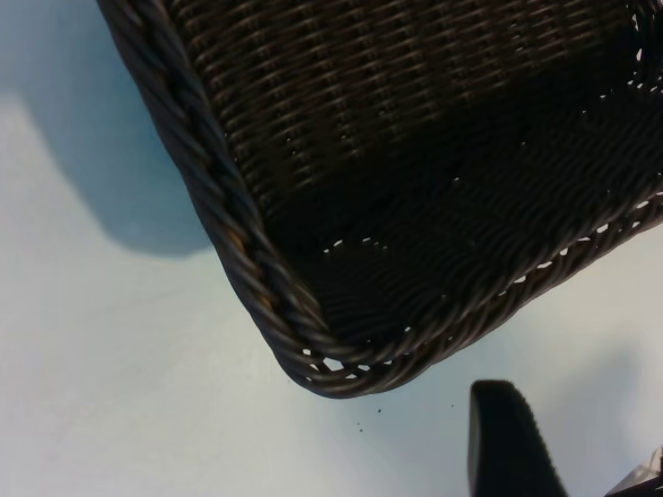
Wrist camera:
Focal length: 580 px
what is distance of the spot at (106, 273) to the camera
Give it in centimetres. 18.7 cm
what is distance of the spot at (261, 287) to the camera
Give it in centimetres. 13.6 cm
what is distance of the spot at (374, 198) to the camera
Give it in centimetres. 21.9 cm
what is distance of the spot at (559, 287) to the camera
Give it in centimetres. 28.4 cm
what is distance of the spot at (660, 346) to the camera
Give it in centimetres. 33.3 cm
what is distance of the spot at (583, 199) to the camera
Give it in centimetres. 18.6 cm
Give me the direct distance from the spot at (374, 198) to the spot at (106, 273). Give it in centimetres. 9.7 cm
Looking at this photo, what's the depth of the spot at (386, 147)? Give it in centimetres. 21.8 cm
